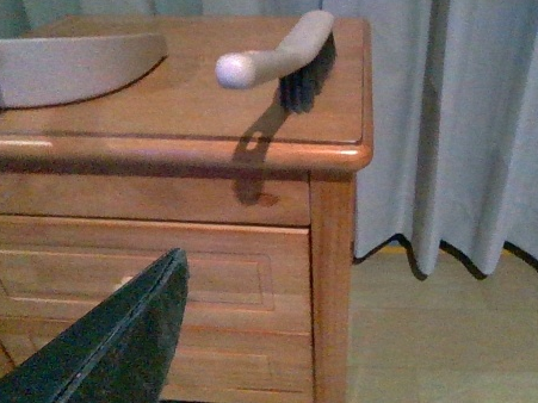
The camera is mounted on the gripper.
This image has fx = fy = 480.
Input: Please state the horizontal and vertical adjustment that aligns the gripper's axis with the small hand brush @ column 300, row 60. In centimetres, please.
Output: 4.0 centimetres to the left, then 5.0 centimetres down
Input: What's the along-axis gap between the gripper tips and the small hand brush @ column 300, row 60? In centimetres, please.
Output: 29.1 centimetres
